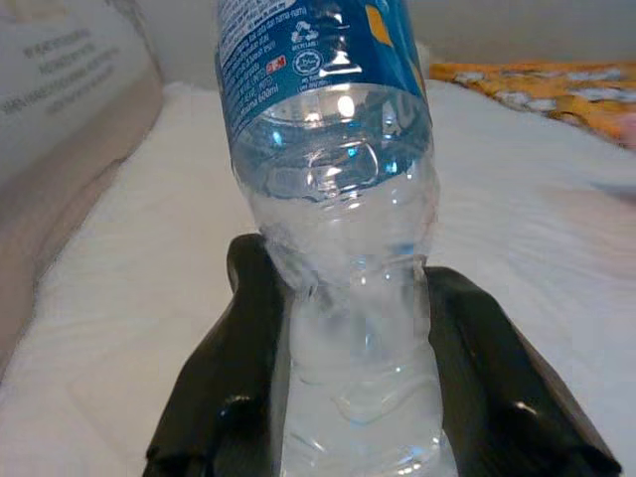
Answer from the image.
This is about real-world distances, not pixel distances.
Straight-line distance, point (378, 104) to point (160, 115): 85 cm.
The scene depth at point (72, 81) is 57 cm.
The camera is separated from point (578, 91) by 97 cm.
